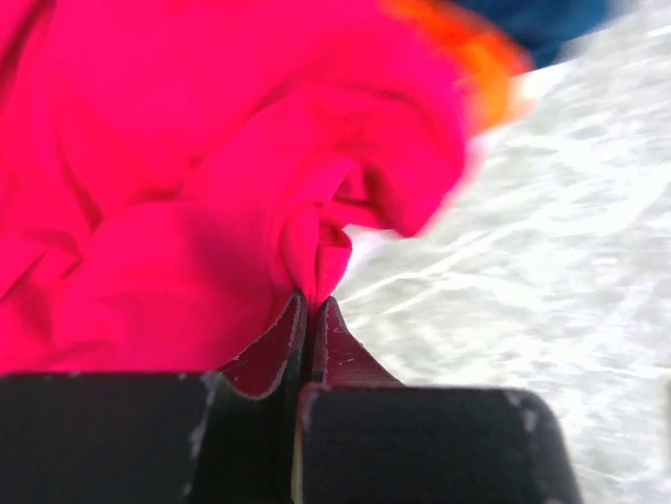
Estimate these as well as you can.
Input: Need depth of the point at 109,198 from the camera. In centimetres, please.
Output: 19.7cm
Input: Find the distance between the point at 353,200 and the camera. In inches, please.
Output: 7.1in
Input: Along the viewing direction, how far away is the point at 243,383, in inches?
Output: 2.9in
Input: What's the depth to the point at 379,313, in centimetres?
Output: 35.2cm
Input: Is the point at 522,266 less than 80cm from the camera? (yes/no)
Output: yes
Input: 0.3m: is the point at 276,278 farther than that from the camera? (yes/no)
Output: no
